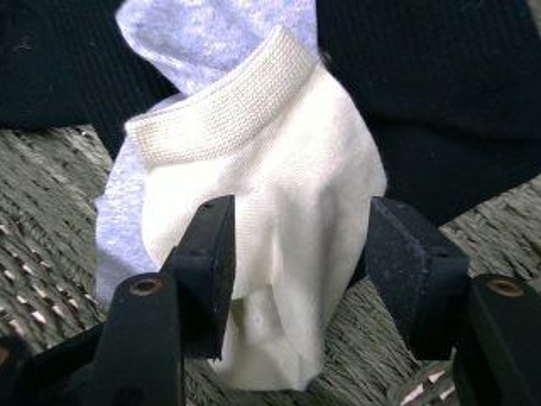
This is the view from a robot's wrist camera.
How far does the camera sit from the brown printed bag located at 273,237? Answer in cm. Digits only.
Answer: no brown printed bag in view
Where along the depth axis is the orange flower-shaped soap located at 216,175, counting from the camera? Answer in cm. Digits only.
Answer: orange flower-shaped soap not visible
Which has the lower depth value, point 230,163 or point 58,95?
Answer: point 230,163
Along the viewing direction, how far away is point 195,105? Answer in cm. Digits only.
Answer: 11.6
Judging from the image, how far is the grey sock located at 200,32 from point 538,114? Answer in cm. Digits only.
Answer: 12.7
At which pixel can you see a cream sock, and how far away, in cm?
Answer: 284,203, 12.1 cm
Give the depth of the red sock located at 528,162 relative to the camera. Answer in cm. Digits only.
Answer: not visible
